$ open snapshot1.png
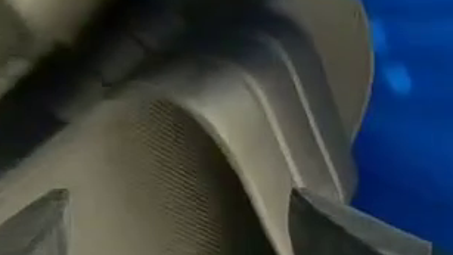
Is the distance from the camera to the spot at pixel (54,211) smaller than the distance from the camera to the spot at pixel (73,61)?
Yes.
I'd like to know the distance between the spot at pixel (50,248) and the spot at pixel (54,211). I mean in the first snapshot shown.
0.8 cm.
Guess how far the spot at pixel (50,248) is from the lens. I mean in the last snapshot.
7.9 cm.
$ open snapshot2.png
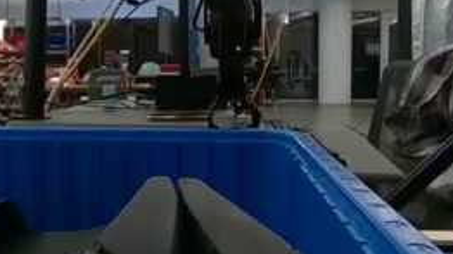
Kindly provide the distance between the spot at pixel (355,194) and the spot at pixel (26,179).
45.6 cm.
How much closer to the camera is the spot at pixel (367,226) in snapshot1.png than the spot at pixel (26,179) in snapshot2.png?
57.9 cm.
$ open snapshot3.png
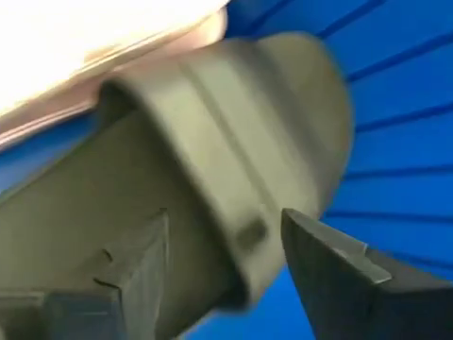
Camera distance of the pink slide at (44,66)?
13.8 cm.
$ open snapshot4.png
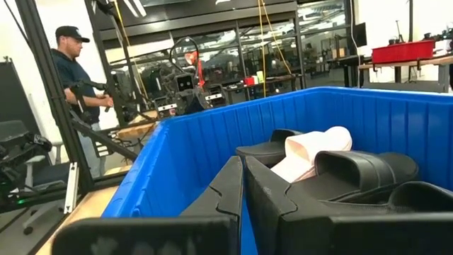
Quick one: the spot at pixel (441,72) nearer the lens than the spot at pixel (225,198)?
No.
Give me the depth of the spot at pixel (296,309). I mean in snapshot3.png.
24.8 cm.
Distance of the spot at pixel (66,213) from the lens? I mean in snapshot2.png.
67.3 cm.
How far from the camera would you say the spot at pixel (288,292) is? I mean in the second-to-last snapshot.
24.8 cm.
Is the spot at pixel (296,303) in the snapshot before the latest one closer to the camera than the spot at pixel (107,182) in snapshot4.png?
Yes.
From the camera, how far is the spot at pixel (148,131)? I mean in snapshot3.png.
14.9 cm.
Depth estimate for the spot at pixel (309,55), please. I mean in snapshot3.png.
18.3 cm.
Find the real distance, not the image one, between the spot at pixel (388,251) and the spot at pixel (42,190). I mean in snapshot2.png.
50.4 cm.
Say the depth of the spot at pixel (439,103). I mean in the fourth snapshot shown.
31.0 cm.
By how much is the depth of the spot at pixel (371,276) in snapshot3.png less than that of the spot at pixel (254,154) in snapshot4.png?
46.3 cm.
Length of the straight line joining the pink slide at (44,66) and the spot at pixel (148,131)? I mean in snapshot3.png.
5.7 cm.
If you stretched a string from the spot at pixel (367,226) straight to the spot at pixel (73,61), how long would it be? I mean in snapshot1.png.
16.5 cm.
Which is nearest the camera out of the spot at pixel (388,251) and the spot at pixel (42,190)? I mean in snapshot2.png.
The spot at pixel (388,251).
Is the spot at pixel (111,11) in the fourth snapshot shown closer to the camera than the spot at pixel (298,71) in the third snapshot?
No.
